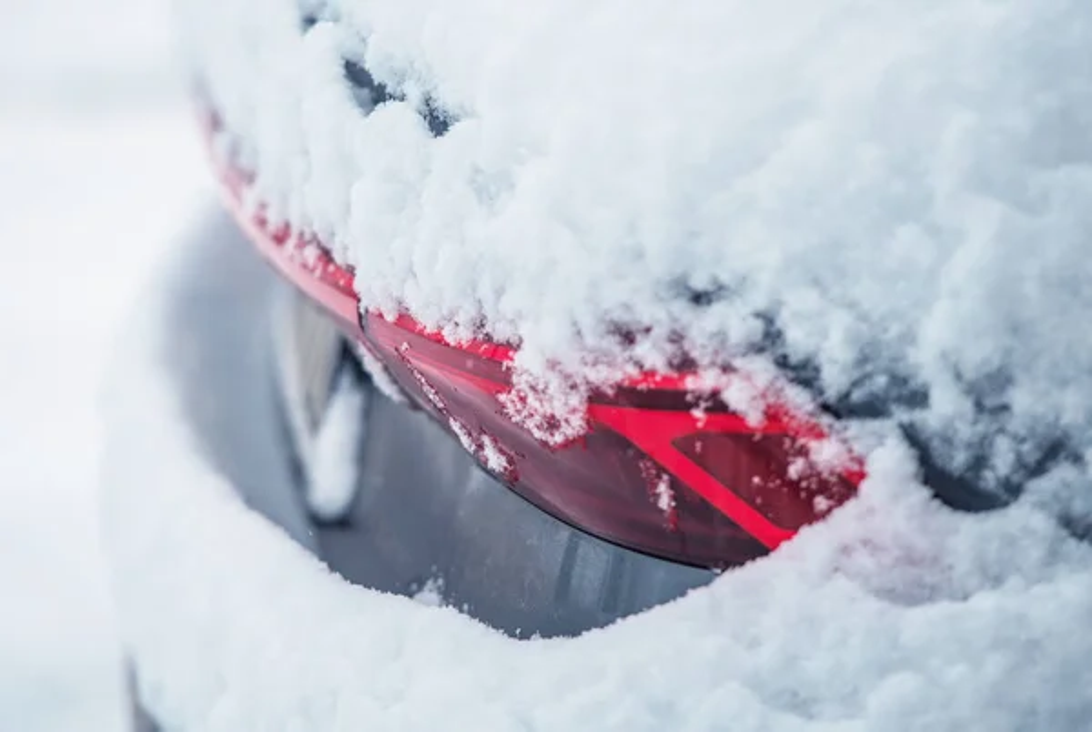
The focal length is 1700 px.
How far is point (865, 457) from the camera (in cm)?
140.9
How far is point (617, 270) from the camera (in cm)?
141.4
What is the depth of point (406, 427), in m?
1.92
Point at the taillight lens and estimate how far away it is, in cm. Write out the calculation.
Pixel: (619, 445)
Endpoints: (226, 193), (799, 527)
Apparent size = √((799 - 226)² + (527 - 193)²) = 663 px
Real size ≈ 58.0 cm
Depth = focal length × real size / apparent size = 1700 × 58.0 / 663 = 148.7 cm
